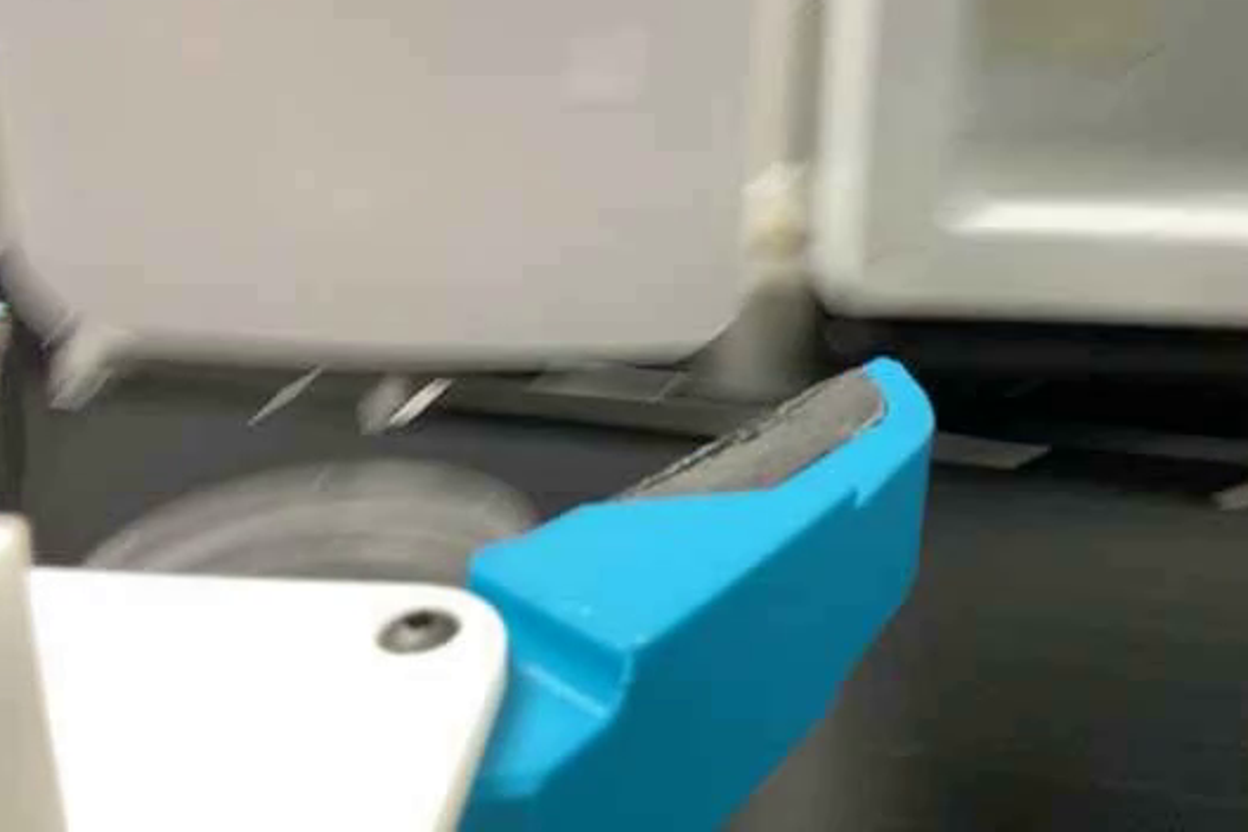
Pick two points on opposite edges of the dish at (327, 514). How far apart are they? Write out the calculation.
True size ≈ 12.1 cm
Edge pixels: (146, 513), (531, 524)
Apparent size = √((531 - 146)² + (524 - 513)²) = 385 px
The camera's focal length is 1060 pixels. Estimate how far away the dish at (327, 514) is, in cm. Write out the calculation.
Depth = focal length · true size / apparent size = 1060 · 12.1 / 385 = 33.3 cm
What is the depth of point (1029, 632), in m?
0.267
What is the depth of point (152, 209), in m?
0.382
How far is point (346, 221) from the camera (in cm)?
38.3
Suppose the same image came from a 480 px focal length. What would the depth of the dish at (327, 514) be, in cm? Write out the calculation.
Depth = focal length · true size / apparent size = 480 · 12.1 / 385 = 15.1 cm
